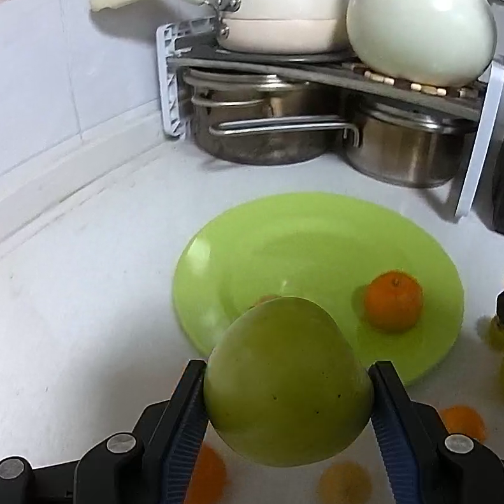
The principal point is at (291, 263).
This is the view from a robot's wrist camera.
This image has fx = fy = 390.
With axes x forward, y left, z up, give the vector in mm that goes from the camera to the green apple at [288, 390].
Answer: [89, 0, -28]
